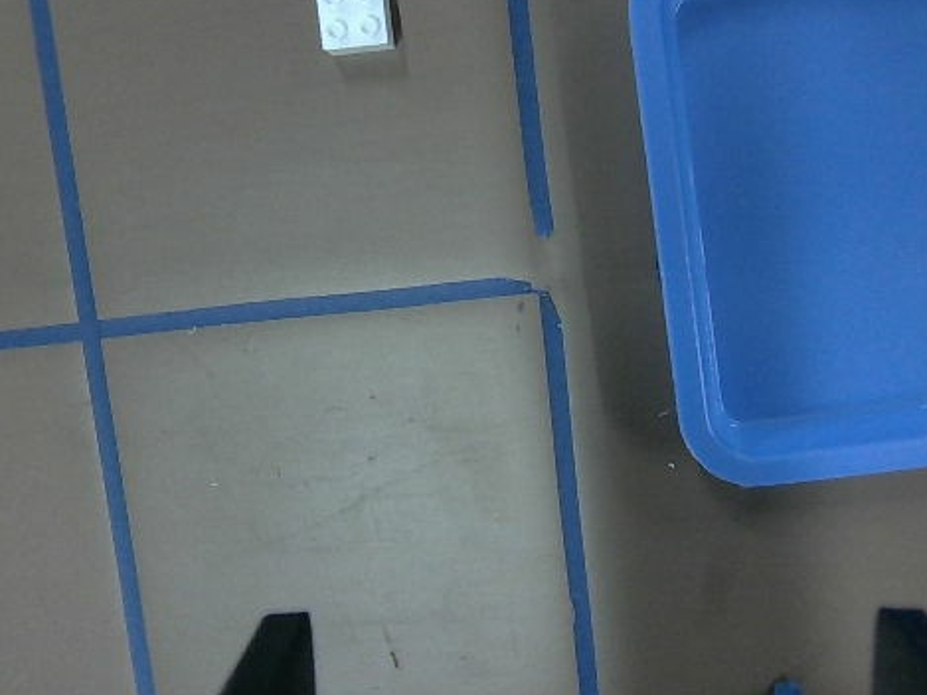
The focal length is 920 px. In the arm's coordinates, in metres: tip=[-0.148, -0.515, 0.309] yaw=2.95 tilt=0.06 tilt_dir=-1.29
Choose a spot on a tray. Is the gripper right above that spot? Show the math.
Tray: at (916, 188)
Where the gripper would land: (572, 365)
Gap right in the picture ≈ 0.172 m
Gap up in the picture ≈ 0.087 m
Picture right, in the arm's axes = (cos(yaw), sin(yaw)) = (cos(2.95), sin(2.95)) = (-0.982, 0.190)
Picture up, in the arm's axes = (-sin(yaw), cos(yaw)) = (-0.190, -0.982)
Move = gap right × picture right + gap up × picture up = 0.172 × (-0.982, 0.190) + 0.087 × (-0.190, -0.982) = (-0.185, -0.053) m
New position = tip + move = (-0.148, -0.515) + (-0.185, -0.053) = (-0.333, -0.568) m
Distance to move = √((-0.185)² + (-0.053)²) = 0.192 m
Lined up (within 0.02 m)? 0.192 ≥ 0.02, so no
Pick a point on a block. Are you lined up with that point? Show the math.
Block: at (356, 14)
Where the gripper would land: (572, 365)
Gap right in the picture ≈ -0.102 m
Gap up in the picture ≈ 0.176 m
Picture right, in the arm's axes = (cos(yaw), sin(yaw)) = (cos(2.95), sin(2.95)) = (-0.982, 0.190)
Picture up, in the arm's axes = (-sin(yaw), cos(yaw)) = (-0.190, -0.982)
Move = gap right × picture right + gap up × picture up = -0.102 × (-0.982, 0.190) + 0.176 × (-0.190, -0.982) = (0.067, -0.192) m
New position = tip + move = (-0.148, -0.515) + (0.067, -0.192) = (-0.081, -0.707) m
Distance to move = √(0.067² + (-0.192)²) = 0.203 m
Lined up (within 0.02 m)? 0.203 ≥ 0.02, so no
